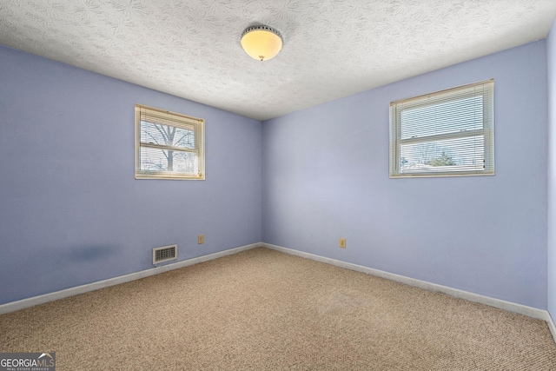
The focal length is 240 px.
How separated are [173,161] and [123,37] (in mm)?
1616

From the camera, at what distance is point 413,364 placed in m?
1.50

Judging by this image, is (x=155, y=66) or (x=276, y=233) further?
(x=276, y=233)

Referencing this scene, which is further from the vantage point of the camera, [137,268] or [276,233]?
[276,233]

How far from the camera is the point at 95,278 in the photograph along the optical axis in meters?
2.60

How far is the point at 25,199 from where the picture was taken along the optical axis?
221cm

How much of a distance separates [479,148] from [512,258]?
3.45 feet

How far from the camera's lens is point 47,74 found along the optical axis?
2340 millimetres

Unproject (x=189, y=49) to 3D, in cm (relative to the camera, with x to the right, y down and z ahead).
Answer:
(-81, -125, 218)

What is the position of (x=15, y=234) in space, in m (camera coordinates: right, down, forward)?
(-2.39, 0.44, 2.16)

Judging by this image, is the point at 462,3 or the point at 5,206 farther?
the point at 5,206

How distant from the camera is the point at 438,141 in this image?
2582 mm

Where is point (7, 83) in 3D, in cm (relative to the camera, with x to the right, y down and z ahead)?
(-244, -92, 214)

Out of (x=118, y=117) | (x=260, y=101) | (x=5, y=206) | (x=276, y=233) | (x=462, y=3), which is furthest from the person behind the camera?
(x=276, y=233)

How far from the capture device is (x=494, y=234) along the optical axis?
2229mm

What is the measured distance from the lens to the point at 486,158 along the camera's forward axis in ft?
7.47

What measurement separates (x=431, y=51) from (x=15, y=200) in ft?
13.3

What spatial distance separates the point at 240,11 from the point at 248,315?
7.93 feet

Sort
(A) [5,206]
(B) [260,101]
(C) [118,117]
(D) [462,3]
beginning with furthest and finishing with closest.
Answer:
(B) [260,101] → (C) [118,117] → (A) [5,206] → (D) [462,3]

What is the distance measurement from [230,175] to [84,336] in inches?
105

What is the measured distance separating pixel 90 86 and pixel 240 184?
235 cm

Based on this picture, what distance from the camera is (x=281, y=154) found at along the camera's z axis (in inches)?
165

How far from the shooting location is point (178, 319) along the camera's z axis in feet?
6.62
